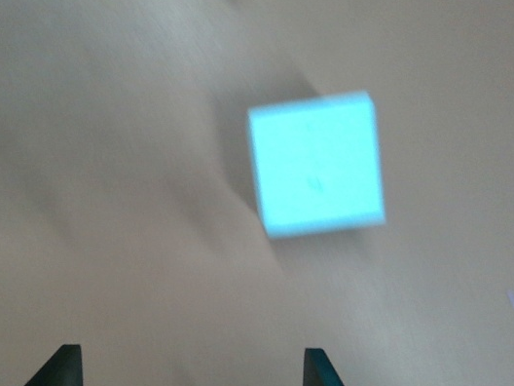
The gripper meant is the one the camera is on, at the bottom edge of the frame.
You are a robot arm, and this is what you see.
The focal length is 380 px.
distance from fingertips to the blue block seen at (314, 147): 11.7 centimeters
